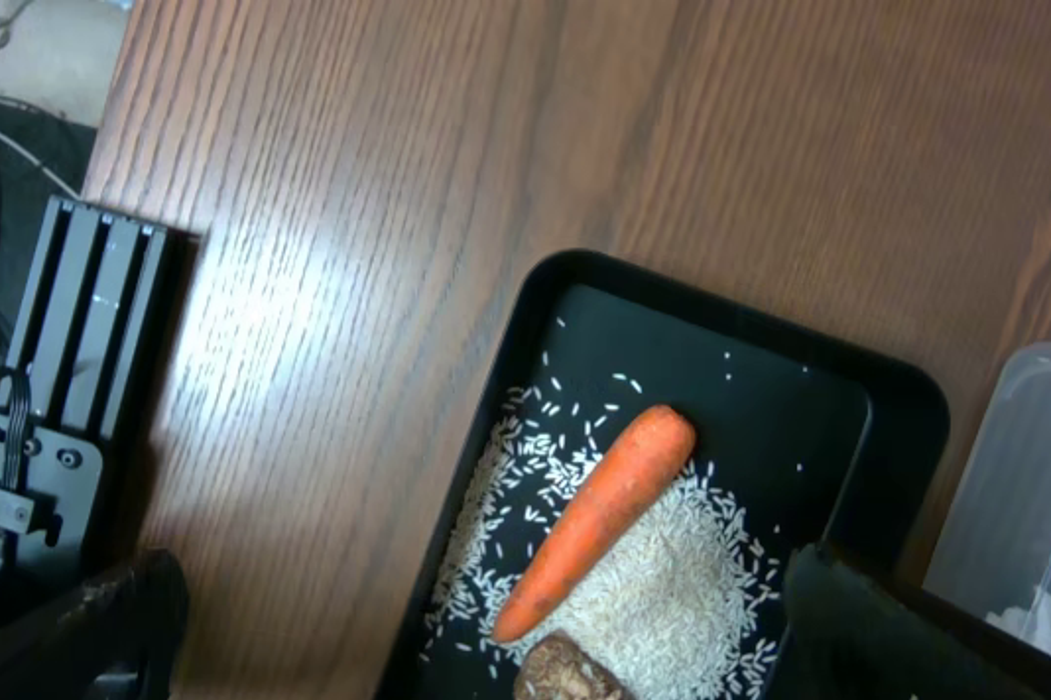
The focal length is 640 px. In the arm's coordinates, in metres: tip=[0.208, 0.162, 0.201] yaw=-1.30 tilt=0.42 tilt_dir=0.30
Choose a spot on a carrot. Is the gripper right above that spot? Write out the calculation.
Carrot: at (636, 470)
Spot straight below the gripper: (490, 414)
Error right in the image: about 0.063 m
Error up in the image: about -0.022 m
Image right, in the arm's axes = (cos(yaw), sin(yaw)) = (cos(-1.30), sin(-1.30)) = (0.267, -0.964)
Image up, in the arm's axes = (-sin(yaw), cos(yaw)) = (0.964, 0.267)
Move = error right * image right + error up * image up = 0.063 * (0.267, -0.964) + (-0.022) * (0.964, 0.267) = (-0.004, -0.067) m
New position = tip + move = (0.208, 0.162) + (-0.004, -0.067) = (0.204, 0.095) m
Distance to move = sqrt((-0.004)^2 + (-0.067)^2) = 0.067 m
Lined up (within 0.02 m)? 0.067 >= 0.02, so no
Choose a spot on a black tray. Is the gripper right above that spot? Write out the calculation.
Black tray: at (821, 421)
Spot straight below the gripper: (490, 414)
Error right in the image: about 0.156 m
Error up in the image: about -0.004 m
Image right, in the arm's axes = (cos(yaw), sin(yaw)) = (cos(-1.30), sin(-1.30)) = (0.267, -0.964)
Image up, in the arm's axes = (-sin(yaw), cos(yaw)) = (0.964, 0.267)
Move = error right * image right + error up * image up = 0.156 * (0.267, -0.964) + (-0.004) * (0.964, 0.267) = (0.038, -0.151) m
New position = tip + move = (0.208, 0.162) + (0.038, -0.151) = (0.246, 0.011) m
Distance to move = sqrt(0.038^2 + (-0.151)^2) = 0.156 m
Lined up (within 0.02 m)? 0.156 >= 0.02, so no
